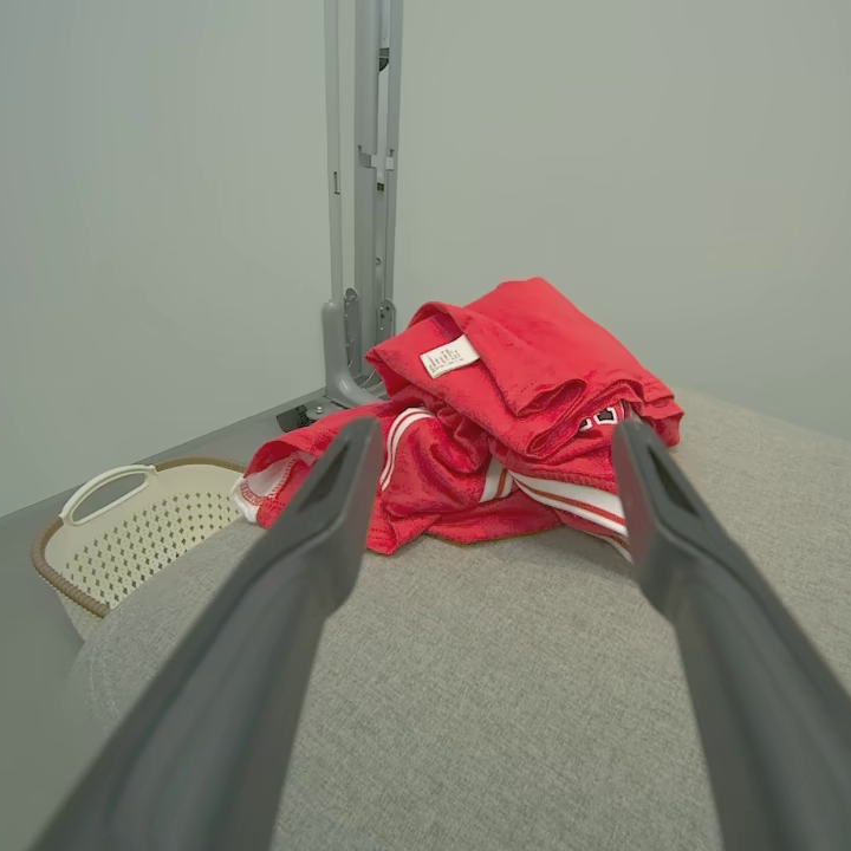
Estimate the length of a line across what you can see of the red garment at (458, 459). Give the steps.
Actual size ≈ 13.8 cm
Endpoints: (458, 307), (458, 541)
Size in the image = 541 - 307 = 234 px
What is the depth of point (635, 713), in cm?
24.3
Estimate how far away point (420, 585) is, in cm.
30.1
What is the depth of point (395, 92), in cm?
94.1
